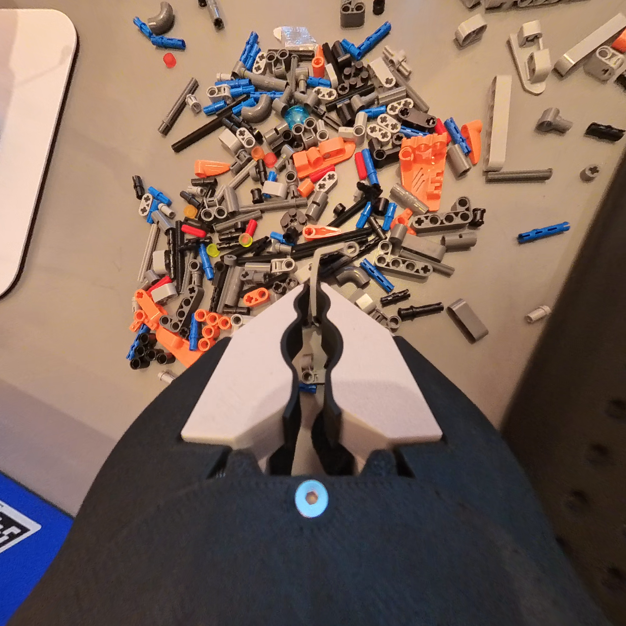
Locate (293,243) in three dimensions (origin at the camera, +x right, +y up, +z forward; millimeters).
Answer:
(-12, 42, 162)

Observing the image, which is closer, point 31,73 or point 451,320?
point 451,320

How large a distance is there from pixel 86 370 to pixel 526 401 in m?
0.26

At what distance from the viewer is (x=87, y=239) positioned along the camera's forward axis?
0.610 feet

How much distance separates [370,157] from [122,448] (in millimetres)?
175

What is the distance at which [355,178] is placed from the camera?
0.536ft

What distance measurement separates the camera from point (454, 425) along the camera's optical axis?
0.215 ft

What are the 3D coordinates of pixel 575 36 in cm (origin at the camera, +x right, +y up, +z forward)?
(15.0, 15.8, 15.1)

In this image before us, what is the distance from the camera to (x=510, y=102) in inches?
6.05

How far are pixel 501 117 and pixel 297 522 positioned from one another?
8.10 inches

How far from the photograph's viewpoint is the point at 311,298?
13.3 centimetres

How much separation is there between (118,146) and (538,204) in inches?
10.68

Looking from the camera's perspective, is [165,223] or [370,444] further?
[165,223]

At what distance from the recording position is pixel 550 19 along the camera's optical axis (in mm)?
154

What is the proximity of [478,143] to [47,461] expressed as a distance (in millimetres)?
330

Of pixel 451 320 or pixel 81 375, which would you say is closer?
pixel 451 320

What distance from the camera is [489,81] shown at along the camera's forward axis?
0.514ft

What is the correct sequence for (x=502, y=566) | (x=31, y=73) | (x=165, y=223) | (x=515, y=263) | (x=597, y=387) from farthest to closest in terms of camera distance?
(x=31, y=73), (x=165, y=223), (x=515, y=263), (x=597, y=387), (x=502, y=566)

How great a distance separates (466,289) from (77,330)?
0.25 metres

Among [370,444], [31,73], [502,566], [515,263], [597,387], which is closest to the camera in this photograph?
[502,566]

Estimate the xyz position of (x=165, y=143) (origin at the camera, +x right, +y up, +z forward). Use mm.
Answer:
(-102, 117, 184)

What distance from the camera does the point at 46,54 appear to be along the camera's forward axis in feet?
0.66

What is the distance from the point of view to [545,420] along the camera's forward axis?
0.12 metres
